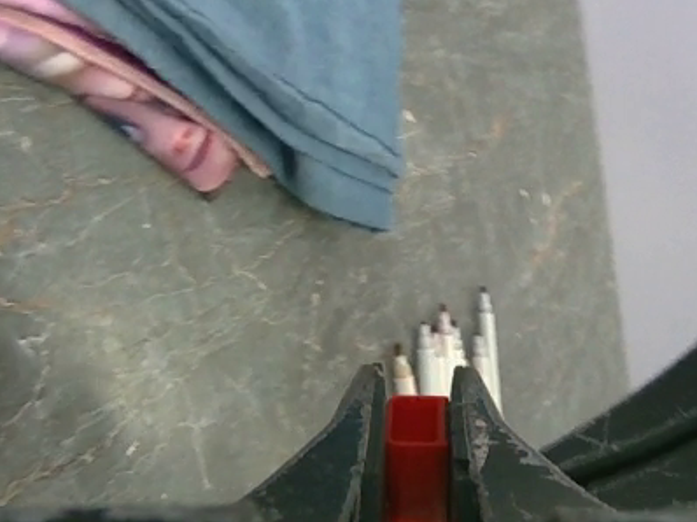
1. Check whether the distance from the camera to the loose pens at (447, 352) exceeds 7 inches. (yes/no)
Yes
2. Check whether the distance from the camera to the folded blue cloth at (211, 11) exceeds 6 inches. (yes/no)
Yes
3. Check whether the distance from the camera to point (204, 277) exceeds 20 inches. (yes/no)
No
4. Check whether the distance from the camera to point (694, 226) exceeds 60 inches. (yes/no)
No
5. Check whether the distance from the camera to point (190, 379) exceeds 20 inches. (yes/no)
No
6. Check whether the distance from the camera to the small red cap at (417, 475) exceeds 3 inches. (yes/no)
Yes
